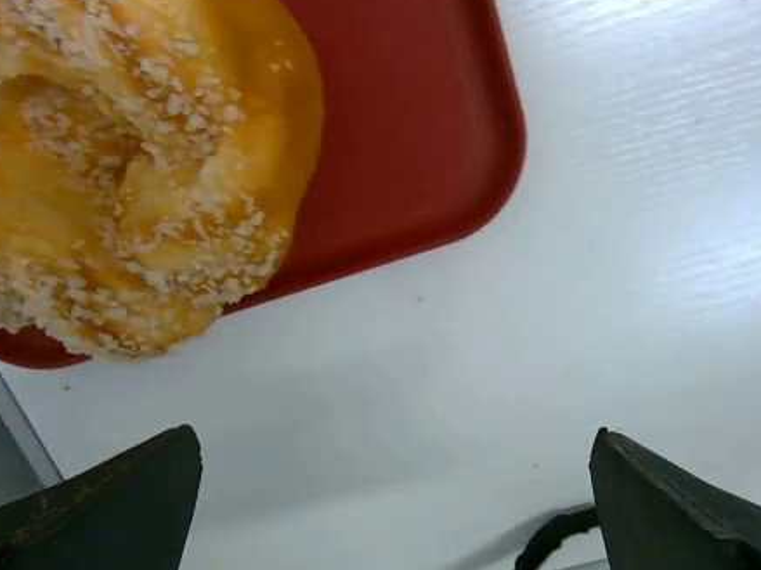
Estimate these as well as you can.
Swiping the bread at [19, 139] away from the gripper: left or right, from the camera's view?
Left
Which way must the camera pan, right or left, for the bread at [19, 139] to leave the frame without ever passing the middle?
Right
